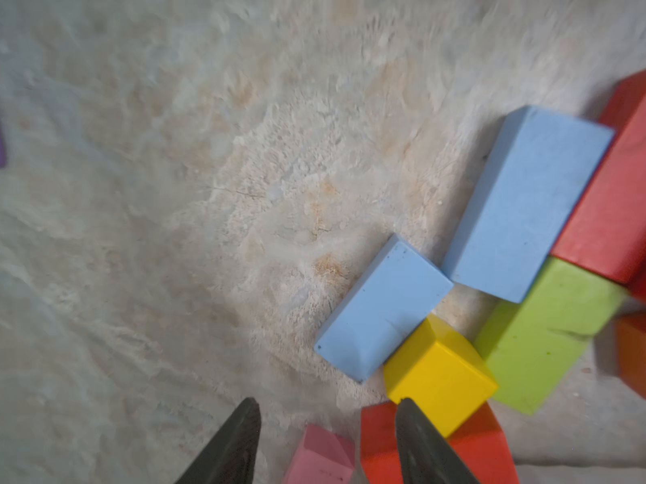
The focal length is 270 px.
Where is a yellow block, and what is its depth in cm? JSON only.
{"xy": [435, 370], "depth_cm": 9.9}
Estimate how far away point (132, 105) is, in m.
0.117
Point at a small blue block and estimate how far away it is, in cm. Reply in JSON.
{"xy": [400, 288], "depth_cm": 10.7}
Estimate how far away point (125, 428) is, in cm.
16.5
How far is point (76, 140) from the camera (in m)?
0.124
